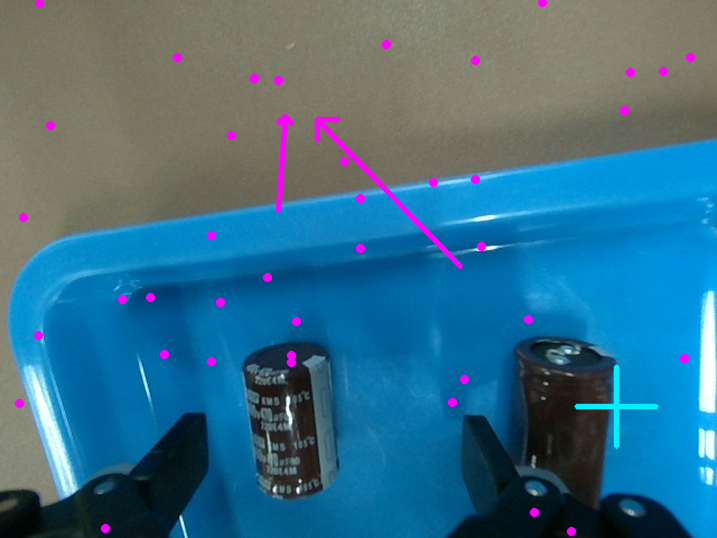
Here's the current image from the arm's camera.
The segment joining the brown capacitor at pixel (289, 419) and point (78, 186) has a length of 12.0 cm.
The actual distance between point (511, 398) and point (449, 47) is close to 12.3 cm.
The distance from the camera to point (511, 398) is 15.9 cm.
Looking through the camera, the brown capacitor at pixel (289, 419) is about 14.2 cm away.
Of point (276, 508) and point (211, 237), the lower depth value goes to point (211, 237).
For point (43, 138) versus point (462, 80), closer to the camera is point (462, 80).
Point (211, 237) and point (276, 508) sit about 12.4 cm from each other.
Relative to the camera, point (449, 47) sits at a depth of 13.9 cm.
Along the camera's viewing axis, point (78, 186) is 16.6 cm out.
